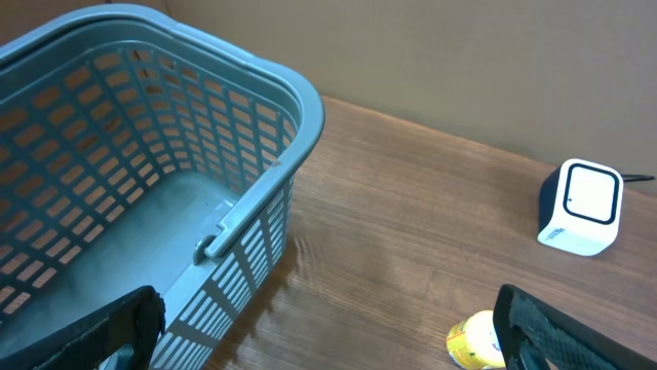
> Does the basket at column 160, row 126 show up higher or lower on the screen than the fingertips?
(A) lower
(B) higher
(B) higher
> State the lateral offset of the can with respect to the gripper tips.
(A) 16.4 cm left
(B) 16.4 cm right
(B) 16.4 cm right
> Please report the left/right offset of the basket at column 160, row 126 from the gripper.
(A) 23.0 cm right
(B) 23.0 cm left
(B) 23.0 cm left
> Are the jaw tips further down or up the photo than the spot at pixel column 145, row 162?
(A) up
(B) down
(B) down
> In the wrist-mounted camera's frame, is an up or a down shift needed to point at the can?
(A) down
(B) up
(A) down
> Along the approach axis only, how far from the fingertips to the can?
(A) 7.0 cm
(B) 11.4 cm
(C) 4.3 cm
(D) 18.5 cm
(D) 18.5 cm
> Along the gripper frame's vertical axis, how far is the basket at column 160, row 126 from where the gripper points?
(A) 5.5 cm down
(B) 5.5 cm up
(A) 5.5 cm down
